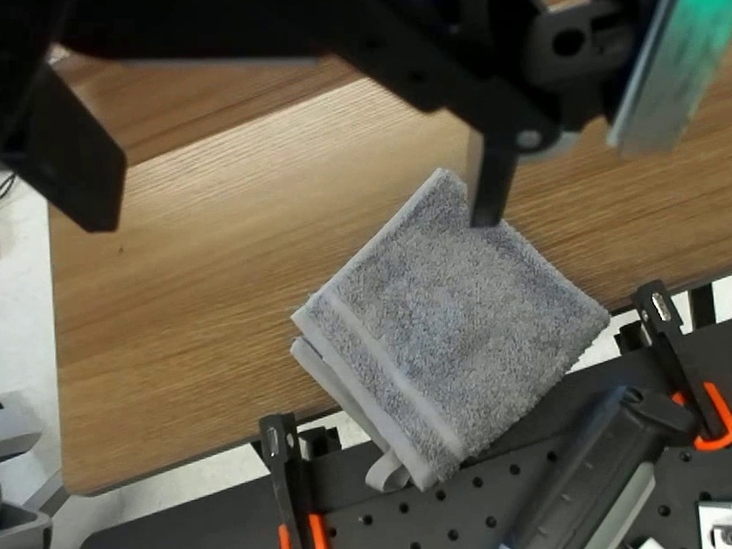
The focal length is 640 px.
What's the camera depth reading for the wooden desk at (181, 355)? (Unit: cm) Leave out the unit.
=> 52.1
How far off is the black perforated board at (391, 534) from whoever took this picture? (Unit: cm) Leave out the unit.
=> 42.0
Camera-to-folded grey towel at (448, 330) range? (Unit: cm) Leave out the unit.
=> 46.2
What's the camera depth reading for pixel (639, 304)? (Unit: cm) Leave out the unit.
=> 41.0
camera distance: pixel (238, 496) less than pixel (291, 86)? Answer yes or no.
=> yes
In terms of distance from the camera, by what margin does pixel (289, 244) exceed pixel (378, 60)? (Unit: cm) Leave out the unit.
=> 45.0
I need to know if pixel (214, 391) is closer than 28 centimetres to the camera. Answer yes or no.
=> no
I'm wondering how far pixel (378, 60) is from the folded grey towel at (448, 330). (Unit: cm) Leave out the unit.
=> 38.5
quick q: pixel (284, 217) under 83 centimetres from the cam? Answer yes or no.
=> yes
